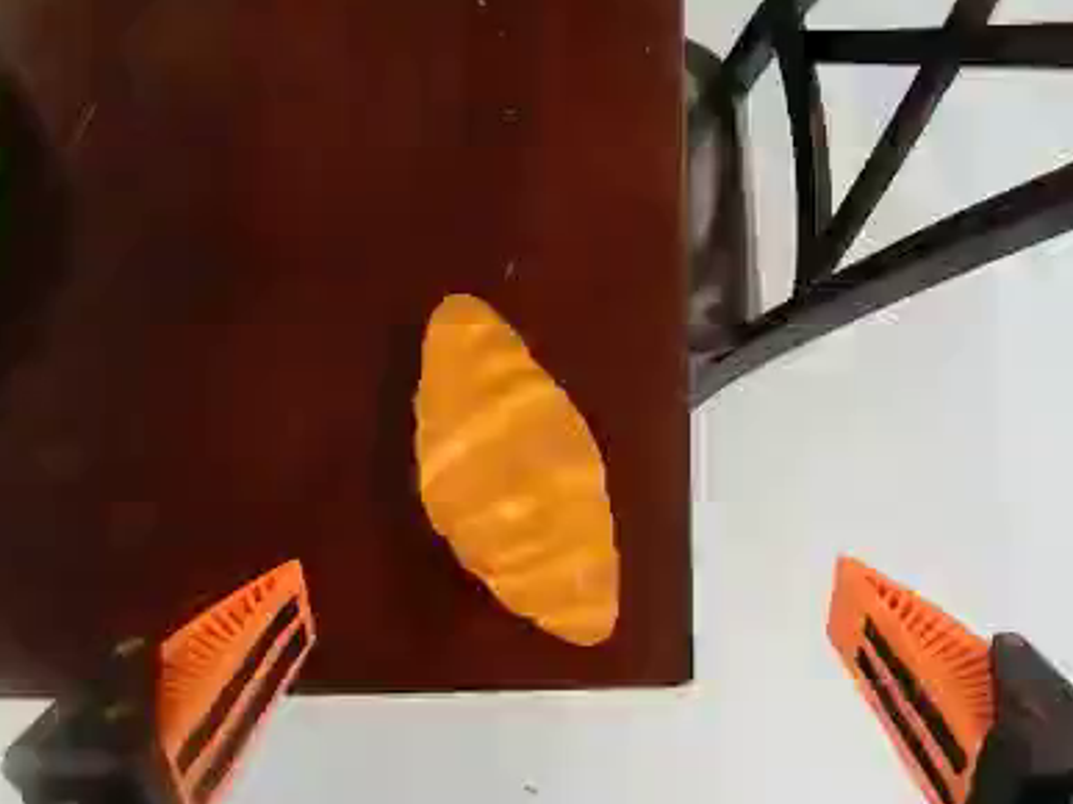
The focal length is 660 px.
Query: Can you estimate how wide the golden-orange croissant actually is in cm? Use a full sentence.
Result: Width-wise, the golden-orange croissant comes in at 7 centimetres.
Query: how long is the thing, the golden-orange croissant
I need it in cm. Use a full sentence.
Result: The longest measurement of the golden-orange croissant is around 12 centimetres.
